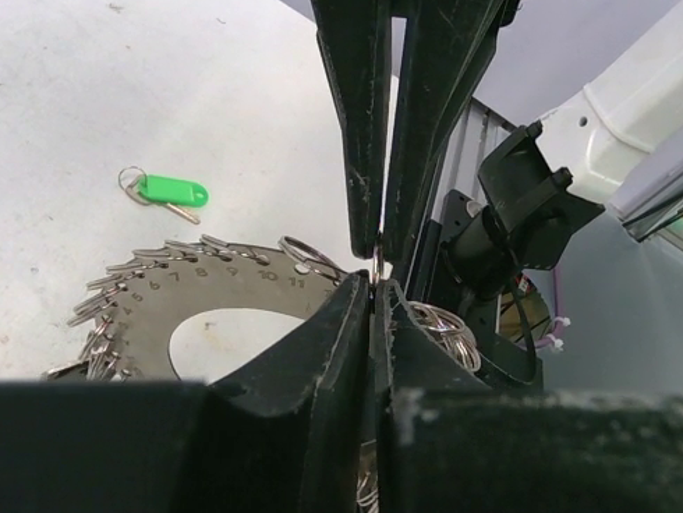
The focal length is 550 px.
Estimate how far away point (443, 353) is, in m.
0.09
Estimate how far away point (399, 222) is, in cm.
14.1
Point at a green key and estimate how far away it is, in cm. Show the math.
Pixel: (159, 190)
Opposite edges: (138, 186), (208, 196)
Size in the image = √((208 − 138)² + (196 − 186)²) = 71 px
True size ≈ 4.8 cm
Depth = focal length × true size ÷ size in the image = 550 × 4.8 ÷ 71 = 37.2 cm
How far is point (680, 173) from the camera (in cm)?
69.6
